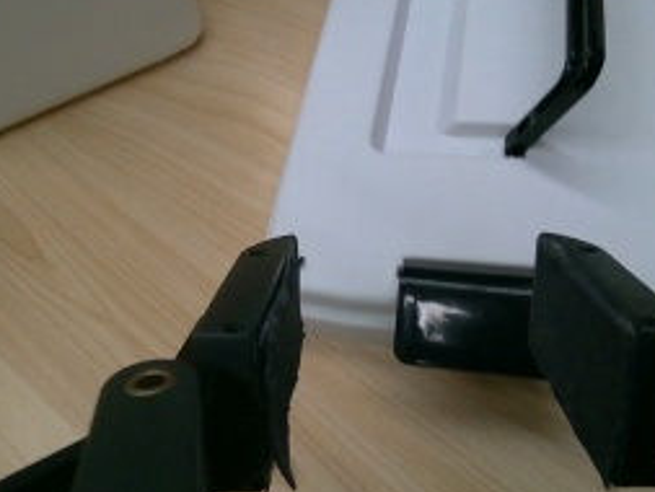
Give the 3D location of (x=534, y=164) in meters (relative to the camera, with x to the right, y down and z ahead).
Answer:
(0.076, -0.030, 0.200)

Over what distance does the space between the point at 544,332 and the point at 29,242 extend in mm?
246

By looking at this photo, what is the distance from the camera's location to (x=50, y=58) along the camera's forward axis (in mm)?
277

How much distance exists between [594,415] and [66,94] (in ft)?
0.969

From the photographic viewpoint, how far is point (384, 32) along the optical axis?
0.246m

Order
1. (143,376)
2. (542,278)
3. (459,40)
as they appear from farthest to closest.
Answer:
(459,40) → (542,278) → (143,376)

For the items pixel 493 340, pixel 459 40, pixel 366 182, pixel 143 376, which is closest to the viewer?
pixel 143 376

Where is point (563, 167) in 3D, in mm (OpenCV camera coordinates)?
(85, -29, 196)

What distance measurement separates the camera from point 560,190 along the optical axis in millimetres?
193

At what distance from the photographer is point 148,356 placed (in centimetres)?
22.9

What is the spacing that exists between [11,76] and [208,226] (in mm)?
124

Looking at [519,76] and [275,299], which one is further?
[519,76]

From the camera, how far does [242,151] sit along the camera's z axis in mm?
268

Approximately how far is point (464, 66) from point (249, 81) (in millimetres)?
114

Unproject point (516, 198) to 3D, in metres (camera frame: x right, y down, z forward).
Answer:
(0.067, -0.017, 0.195)

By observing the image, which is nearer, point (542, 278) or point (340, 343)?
point (542, 278)

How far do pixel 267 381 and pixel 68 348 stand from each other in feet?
0.626

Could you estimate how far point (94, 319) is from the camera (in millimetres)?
243

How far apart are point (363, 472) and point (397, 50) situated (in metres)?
0.172

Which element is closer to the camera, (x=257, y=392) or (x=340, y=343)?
(x=257, y=392)

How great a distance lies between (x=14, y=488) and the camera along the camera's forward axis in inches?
2.59

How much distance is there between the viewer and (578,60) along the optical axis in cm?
16.5

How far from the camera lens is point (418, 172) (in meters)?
0.209
